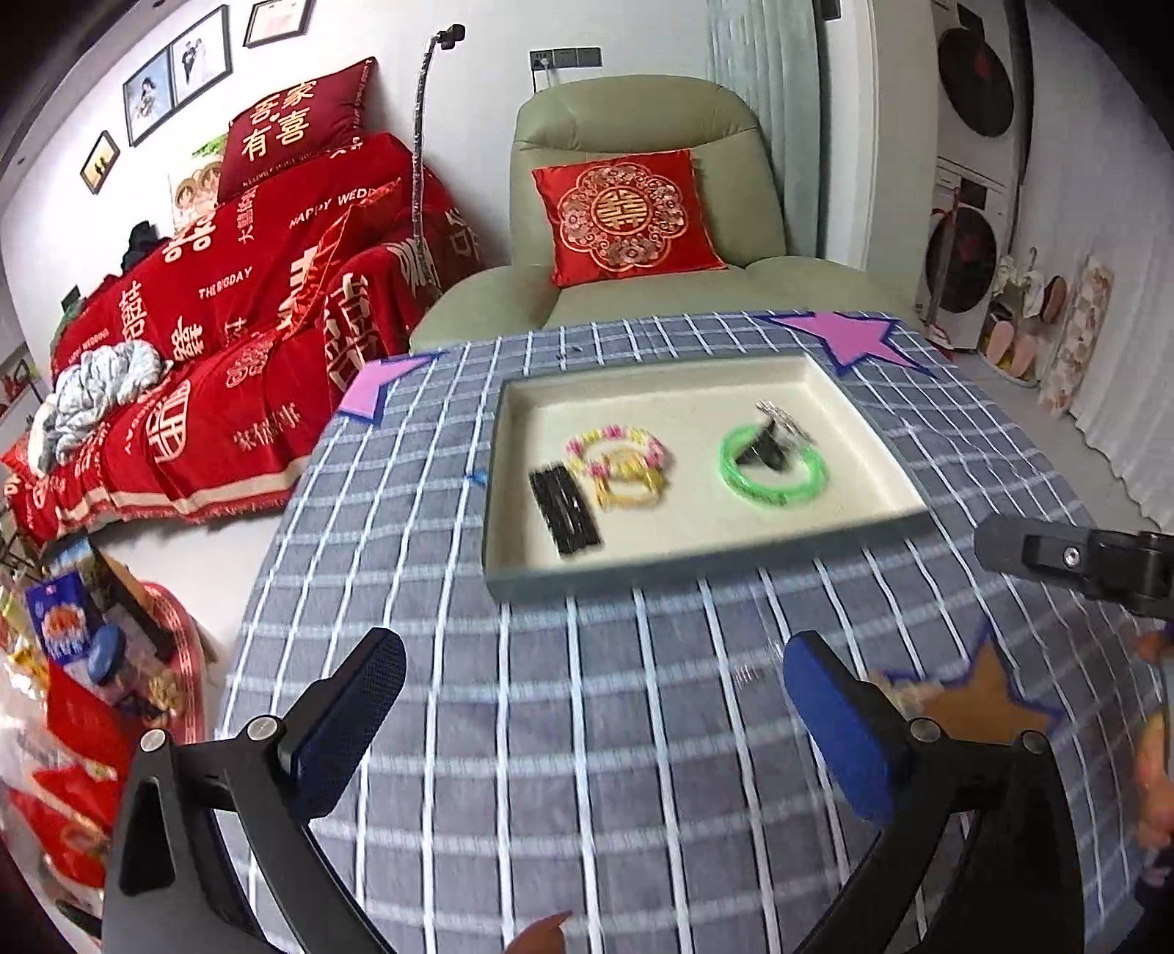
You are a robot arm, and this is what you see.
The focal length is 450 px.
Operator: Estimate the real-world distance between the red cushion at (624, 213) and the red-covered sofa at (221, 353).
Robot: About 1259 millimetres, straight-line.
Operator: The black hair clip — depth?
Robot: It's 302 millimetres away.
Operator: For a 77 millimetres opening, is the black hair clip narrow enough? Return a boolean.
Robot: True
